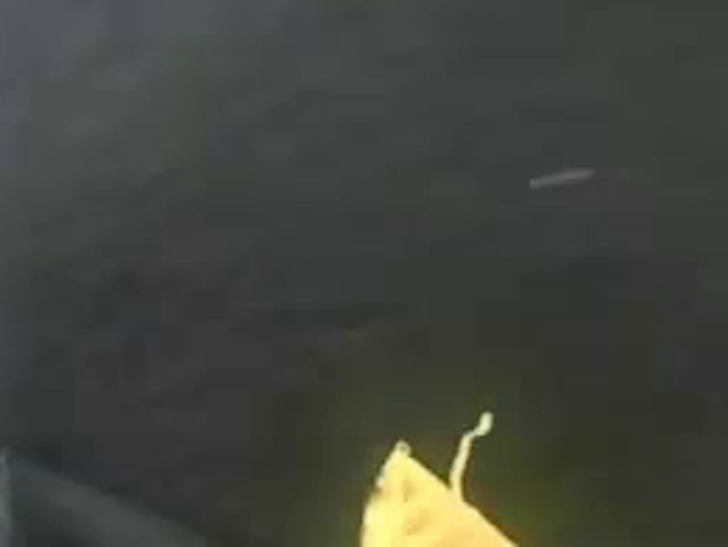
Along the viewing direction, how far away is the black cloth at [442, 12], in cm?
It's 13.2 centimeters away.
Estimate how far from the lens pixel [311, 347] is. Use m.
Roughly 0.135 meters.
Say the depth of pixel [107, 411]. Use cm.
About 13.0 centimeters.
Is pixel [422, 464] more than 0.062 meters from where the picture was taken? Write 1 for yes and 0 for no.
1
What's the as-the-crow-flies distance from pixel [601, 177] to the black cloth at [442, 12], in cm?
2.4 centimeters or so.
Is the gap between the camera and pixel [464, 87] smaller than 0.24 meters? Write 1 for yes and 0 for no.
1
